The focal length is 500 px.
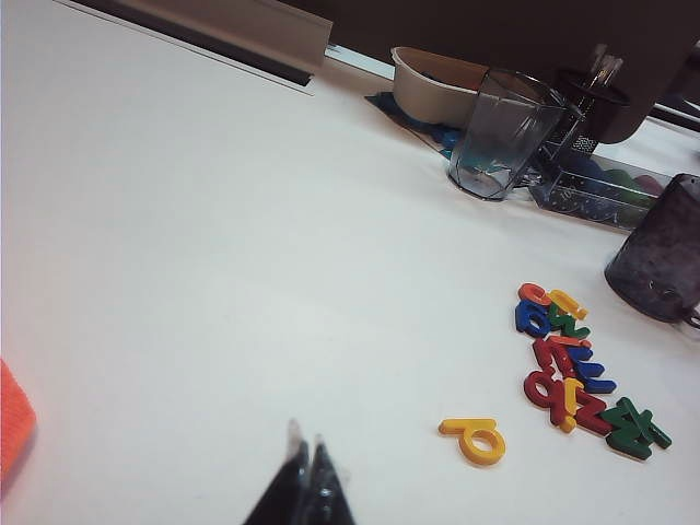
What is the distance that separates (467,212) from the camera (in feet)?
1.501

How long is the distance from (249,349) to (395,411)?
83 mm

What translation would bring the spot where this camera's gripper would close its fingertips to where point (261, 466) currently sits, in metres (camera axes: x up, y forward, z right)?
(-0.051, 0.119, -0.032)

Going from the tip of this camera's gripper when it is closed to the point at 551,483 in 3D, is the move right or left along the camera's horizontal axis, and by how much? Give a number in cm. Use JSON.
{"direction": "right", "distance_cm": 10.8}

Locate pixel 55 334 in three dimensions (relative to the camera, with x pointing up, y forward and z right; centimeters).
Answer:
(-3.4, 23.3, -14.0)

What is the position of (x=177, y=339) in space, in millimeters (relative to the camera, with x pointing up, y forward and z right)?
(-40, 252, -90)

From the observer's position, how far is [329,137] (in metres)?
0.491

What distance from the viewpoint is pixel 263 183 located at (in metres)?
0.389

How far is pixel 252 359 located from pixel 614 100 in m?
0.519

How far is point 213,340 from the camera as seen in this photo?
0.848 ft

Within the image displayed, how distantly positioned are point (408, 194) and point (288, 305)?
0.198m

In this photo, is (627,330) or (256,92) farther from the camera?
(256,92)

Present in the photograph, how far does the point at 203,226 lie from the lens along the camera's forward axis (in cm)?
32.6

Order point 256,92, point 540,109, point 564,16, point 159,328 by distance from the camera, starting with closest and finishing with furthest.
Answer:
1. point 159,328
2. point 540,109
3. point 256,92
4. point 564,16

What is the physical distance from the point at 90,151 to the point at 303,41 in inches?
14.27

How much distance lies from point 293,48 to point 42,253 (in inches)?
18.18

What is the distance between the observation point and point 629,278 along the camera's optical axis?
41.5cm

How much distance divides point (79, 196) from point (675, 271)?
1.417 ft

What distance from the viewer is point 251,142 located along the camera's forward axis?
1.425 feet

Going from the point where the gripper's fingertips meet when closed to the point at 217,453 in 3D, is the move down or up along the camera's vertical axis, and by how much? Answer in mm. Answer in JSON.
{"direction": "down", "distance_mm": 45}

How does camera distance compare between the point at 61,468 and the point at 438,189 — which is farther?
the point at 438,189

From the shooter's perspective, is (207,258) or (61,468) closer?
(61,468)

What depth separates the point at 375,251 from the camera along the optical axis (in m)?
0.365

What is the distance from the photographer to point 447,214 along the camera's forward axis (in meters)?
0.443

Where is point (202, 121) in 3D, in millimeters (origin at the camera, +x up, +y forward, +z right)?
(121, 436, -134)

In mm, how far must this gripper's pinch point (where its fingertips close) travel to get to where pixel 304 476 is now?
7

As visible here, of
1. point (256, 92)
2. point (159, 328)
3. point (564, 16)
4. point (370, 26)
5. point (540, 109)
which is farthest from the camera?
point (370, 26)
